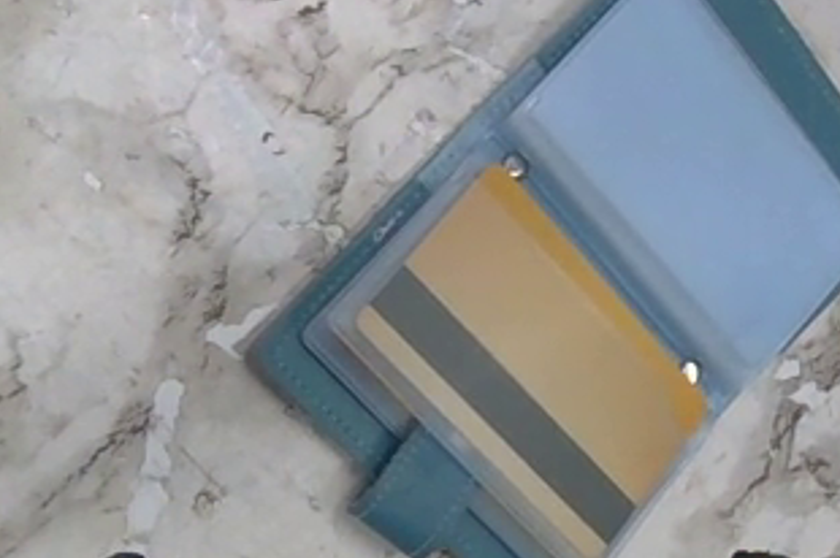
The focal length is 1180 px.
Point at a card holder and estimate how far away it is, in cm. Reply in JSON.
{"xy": [657, 201], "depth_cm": 29.3}
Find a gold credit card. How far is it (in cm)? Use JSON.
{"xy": [505, 337], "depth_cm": 27.6}
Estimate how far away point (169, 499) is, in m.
0.264
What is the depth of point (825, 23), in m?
0.323
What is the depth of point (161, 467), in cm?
26.3
